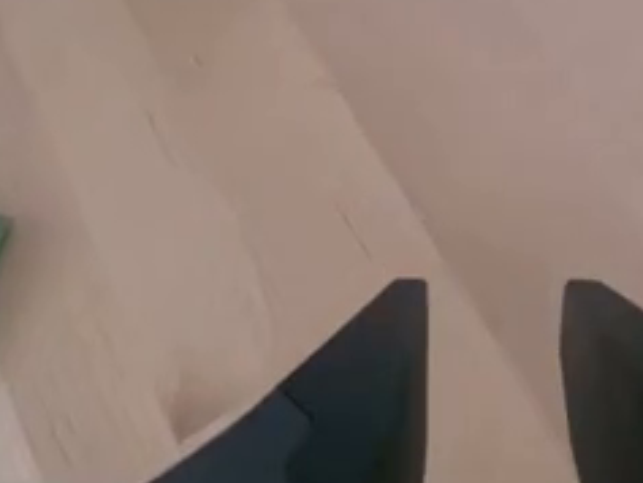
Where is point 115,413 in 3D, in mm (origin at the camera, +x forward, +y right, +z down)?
(273, -61, 51)

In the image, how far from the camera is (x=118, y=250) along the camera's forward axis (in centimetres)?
28.7

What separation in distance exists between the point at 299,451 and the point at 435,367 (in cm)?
17.2

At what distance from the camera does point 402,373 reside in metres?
0.08

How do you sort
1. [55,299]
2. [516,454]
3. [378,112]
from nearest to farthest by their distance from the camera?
[516,454], [378,112], [55,299]

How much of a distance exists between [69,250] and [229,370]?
0.242ft

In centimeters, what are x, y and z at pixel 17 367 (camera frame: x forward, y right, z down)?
(29.3, -9.6, 4.0)

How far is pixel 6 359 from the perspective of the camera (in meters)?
0.29

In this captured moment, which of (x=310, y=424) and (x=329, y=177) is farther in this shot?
(x=329, y=177)

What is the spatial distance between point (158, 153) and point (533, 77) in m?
0.12

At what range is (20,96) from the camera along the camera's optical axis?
12.65 inches

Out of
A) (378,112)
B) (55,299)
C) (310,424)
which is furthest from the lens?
(55,299)

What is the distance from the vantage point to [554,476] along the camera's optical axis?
215 millimetres

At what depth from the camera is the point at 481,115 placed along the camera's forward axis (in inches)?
9.66

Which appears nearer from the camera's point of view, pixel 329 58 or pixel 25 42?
pixel 329 58

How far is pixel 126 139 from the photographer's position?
11.70 inches

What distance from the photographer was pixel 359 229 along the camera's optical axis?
0.831ft

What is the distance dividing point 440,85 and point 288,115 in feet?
0.16

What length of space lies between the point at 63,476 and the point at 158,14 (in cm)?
15.1

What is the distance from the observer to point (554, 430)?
0.22 metres

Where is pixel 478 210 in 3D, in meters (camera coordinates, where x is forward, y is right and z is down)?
(0.239, 0.044, -0.009)

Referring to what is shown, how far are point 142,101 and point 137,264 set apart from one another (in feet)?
0.18
